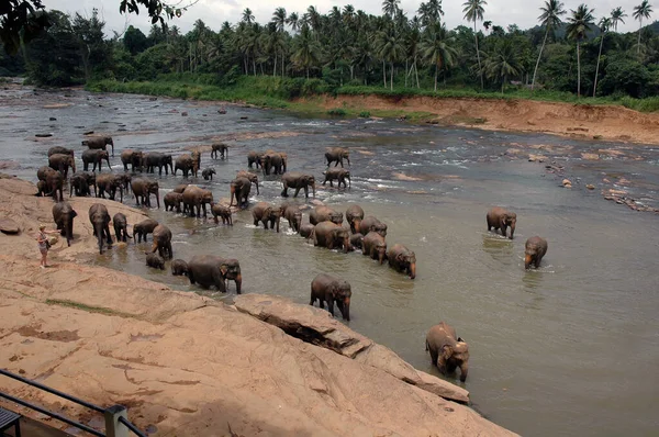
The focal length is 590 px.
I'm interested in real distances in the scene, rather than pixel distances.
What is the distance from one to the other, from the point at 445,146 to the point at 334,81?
98.2 ft

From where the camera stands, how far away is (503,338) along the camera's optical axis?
11875mm

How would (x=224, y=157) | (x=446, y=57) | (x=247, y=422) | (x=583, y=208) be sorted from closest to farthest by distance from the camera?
1. (x=247, y=422)
2. (x=583, y=208)
3. (x=224, y=157)
4. (x=446, y=57)

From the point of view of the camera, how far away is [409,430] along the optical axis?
308 inches

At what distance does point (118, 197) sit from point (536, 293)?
655 inches

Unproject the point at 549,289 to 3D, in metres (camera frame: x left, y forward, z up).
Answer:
(-5.47, 14.73, -1.76)

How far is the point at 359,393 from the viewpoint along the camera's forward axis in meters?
8.54

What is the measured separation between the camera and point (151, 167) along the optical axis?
29125 millimetres

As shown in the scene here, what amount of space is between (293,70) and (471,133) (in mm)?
36803

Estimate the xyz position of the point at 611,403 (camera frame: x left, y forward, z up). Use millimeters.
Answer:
(-4633, 9750, -3044)

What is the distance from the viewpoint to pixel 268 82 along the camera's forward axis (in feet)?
252

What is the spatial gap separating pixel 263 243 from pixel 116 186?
7.94 m

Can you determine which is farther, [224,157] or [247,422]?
[224,157]

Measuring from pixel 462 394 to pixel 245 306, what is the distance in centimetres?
426

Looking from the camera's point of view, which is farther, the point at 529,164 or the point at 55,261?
the point at 529,164

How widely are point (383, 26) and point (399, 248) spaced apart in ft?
189

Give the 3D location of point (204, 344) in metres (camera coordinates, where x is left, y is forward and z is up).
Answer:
(1.88, 8.93, -1.89)

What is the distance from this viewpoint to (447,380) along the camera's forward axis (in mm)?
10258

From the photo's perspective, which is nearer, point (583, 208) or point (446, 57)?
point (583, 208)

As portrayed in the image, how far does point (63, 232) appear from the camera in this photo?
56.8 ft

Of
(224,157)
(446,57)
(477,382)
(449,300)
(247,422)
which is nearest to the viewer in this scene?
(247,422)

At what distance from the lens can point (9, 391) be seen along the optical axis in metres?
7.28

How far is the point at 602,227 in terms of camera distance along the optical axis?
2112 cm
